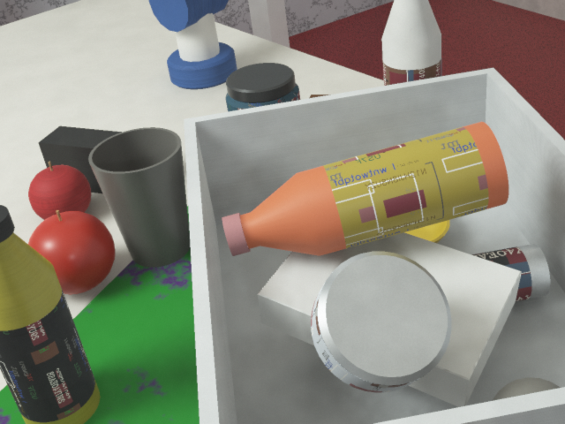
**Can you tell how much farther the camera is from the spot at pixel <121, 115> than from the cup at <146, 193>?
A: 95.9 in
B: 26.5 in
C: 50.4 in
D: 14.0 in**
D

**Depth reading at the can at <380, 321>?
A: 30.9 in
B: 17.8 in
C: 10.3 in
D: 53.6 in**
B

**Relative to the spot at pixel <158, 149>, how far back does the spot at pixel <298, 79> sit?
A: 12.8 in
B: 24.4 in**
A

